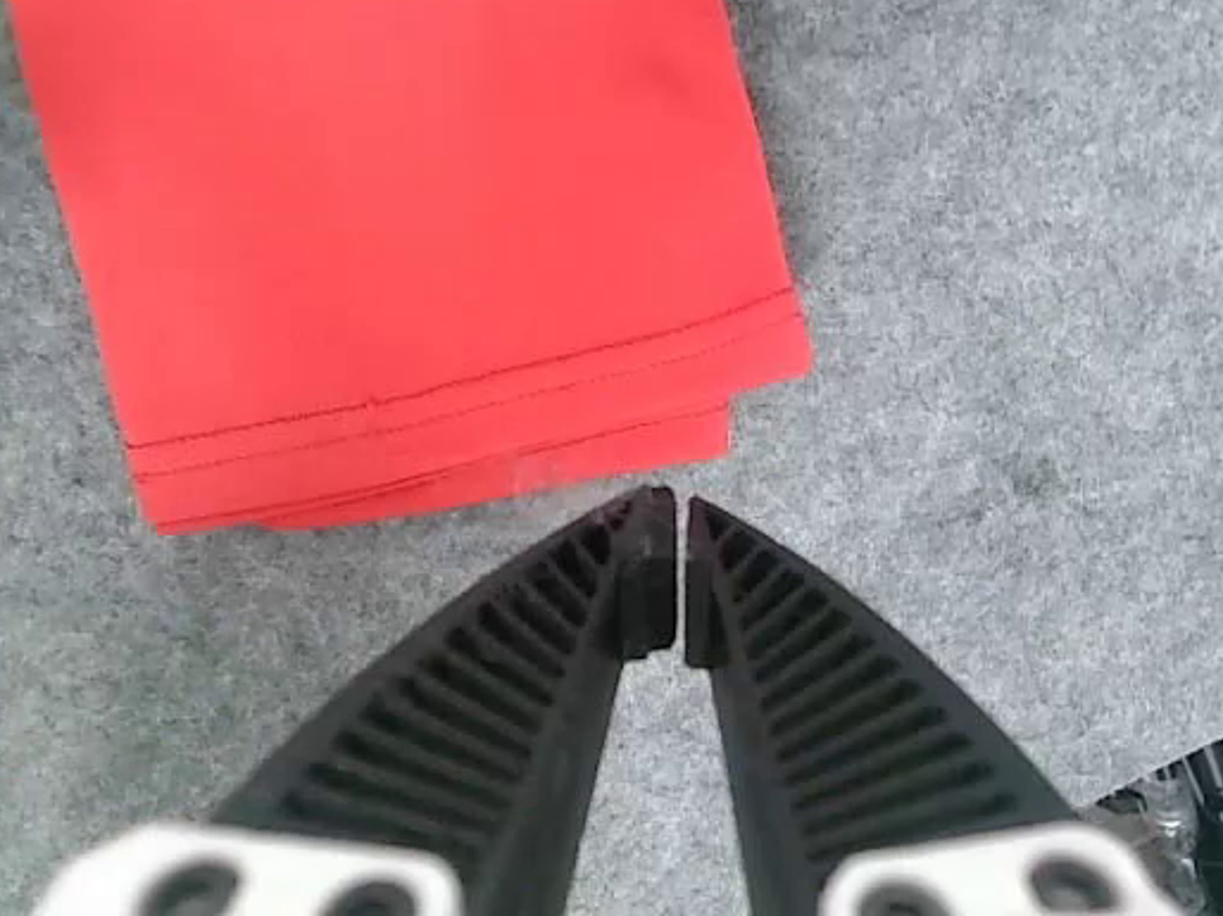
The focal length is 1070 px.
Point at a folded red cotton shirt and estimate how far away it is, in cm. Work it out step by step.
Pixel: (372, 105)
Endpoints: (53, 174), (731, 37)
Apparent span = sqrt((731 - 53)^2 + (174 - 37)^2) = 692 px
True span: about 14.5 cm
Depth = focal length * true span / apparent span = 1070 * 14.5 / 692 = 22.4 cm
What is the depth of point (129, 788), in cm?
26.3
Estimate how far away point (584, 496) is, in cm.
27.6
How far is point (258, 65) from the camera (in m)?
0.23
